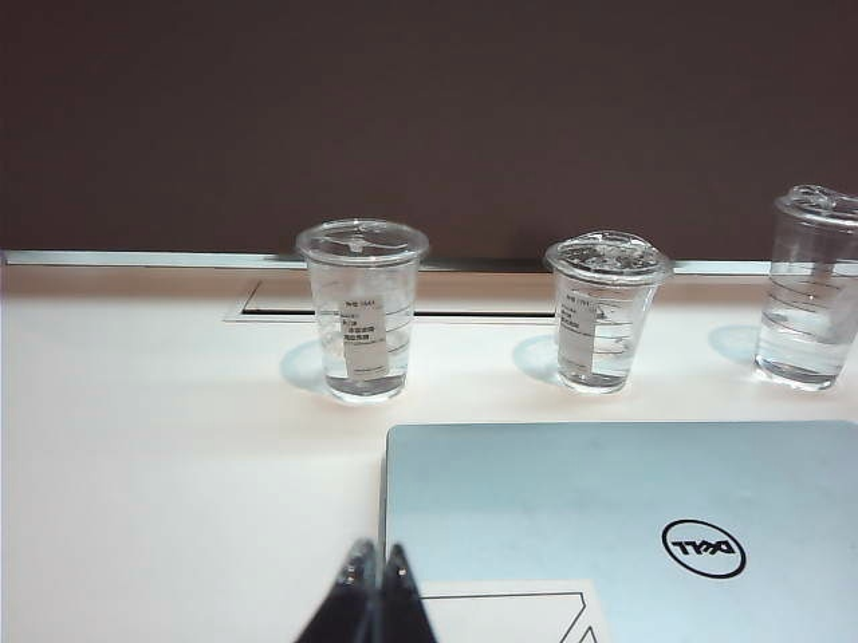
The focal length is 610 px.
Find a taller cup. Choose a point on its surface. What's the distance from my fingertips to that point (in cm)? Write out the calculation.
Where the fingertips would meet: pixel (380, 566), depth ≈ 9.5 cm
Taller cup: pixel (362, 260), depth ≈ 41.4 cm
Forward = object depth − fingertip depth = 41.4 − 9.5 = 31.9 cm
Right of the fingertips ≈ -4.4 cm
Down from the fingertips ≈ -8.1 cm
Distance = √(forward² + right² + down²) = √(31.9² + (-4.4)² + (-8.1)²) = 33.2 cm
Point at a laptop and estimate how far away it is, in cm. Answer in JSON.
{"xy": [701, 532], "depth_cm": 32.7}
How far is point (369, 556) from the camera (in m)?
0.330
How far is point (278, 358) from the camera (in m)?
0.536
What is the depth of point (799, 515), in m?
0.342
